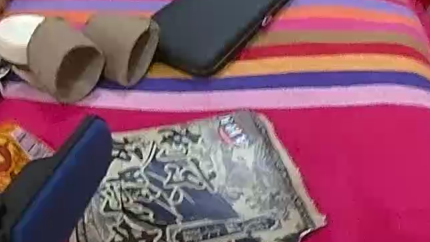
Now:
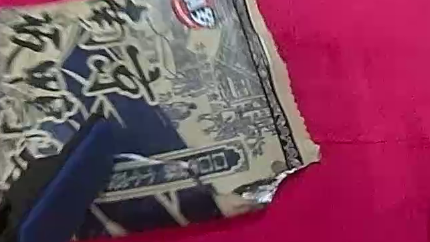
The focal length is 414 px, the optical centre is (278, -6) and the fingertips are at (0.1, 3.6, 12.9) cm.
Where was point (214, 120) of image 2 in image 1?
[256, 200]
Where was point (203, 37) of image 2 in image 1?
[242, 153]
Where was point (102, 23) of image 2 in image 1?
[171, 145]
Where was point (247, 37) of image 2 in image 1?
[271, 152]
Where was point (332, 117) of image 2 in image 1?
[332, 199]
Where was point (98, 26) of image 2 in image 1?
[168, 146]
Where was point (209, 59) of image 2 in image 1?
[248, 165]
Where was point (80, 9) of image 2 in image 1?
[153, 135]
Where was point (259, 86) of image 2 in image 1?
[282, 181]
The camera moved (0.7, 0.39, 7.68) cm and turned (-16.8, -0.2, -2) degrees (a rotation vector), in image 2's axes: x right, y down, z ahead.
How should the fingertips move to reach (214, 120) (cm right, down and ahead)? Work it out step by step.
Match in image 1: (256, 200)
Lens distortion: too large to triangulate
Estimated depth ≈ 12.0 cm
Right of the camera ≈ -1.9 cm
Down from the camera ≈ 3.8 cm
From the fingertips = (right, down, depth) - fingertips = (-1.9, 3.8, 12.0) - (0.1, 3.6, 12.9) = (-2.0, 0.2, -0.9) cm
Between the fingers? maybe
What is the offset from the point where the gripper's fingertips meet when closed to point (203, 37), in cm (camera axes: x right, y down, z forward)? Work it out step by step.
Match in image 1: (242, 153)
Lens distortion: significant, but it mostly cancels in the depth
Corrected for the turn = (242, 153) rotated by (16.8, 0.2, 2) degrees = (243, 23)
Parallax in x = 243 - 203 = 40 px
Pixels from centre = 243 - 278 = -35 px
Depth = (focal length * move right - pixels from centre * move ahead) / parallax = (414 * 0.7 - (-35) * 7.68) / 40 = (289.8 - (-268.8)) / 40 = 558.6 / 40 = 14.0 cm
Right of the camera = (x - centre x) * depth / focal length = (203 - 278) * 14.0 / 414 = -2.5 cm
Down from the camera = (y - centre y) * depth / focal length = (37 - (-6)) * 14.0 / 414 = 1.5 cm
From the fingertips = (right, down, depth) - fingertips = (-2.5, 1.5, 14.0) - (0.1, 3.6, 12.9) = (-2.6, -2.1, 1.1) cm
Between the fingers? no
